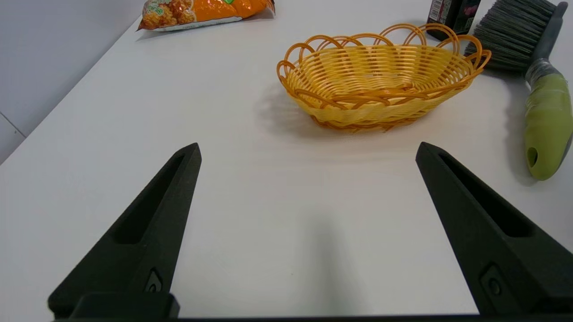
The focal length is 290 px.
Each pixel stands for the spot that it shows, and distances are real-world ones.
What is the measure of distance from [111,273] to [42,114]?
1.263 feet

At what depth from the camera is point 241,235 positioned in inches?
7.90

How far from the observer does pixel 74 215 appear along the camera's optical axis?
224mm

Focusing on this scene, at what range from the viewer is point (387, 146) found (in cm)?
25.1

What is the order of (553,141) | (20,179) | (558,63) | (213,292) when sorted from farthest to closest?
(558,63)
(20,179)
(553,141)
(213,292)

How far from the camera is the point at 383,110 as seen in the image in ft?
0.762

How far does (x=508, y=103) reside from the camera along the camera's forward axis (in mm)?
279

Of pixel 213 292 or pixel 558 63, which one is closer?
pixel 213 292

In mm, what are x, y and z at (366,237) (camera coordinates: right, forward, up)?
(51, 192, -48)

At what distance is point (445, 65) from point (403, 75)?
3.8 cm

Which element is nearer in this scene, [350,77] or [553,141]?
[553,141]

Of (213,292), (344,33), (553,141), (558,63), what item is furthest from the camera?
(344,33)

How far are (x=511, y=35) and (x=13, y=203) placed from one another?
0.500 m

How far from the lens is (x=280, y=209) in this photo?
21.4 cm

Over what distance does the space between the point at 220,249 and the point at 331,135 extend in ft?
0.456

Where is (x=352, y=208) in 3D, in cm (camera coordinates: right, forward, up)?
(4.5, 20.9, -3.1)

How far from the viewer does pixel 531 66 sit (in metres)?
0.281

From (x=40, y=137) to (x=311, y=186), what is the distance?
0.967ft

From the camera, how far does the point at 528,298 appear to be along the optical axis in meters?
0.064

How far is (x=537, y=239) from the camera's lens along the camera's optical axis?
0.237ft

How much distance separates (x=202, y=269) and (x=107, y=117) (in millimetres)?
232

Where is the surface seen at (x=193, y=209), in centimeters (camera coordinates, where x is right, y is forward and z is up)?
(-7.4, 21.9, -3.4)

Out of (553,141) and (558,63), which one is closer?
(553,141)
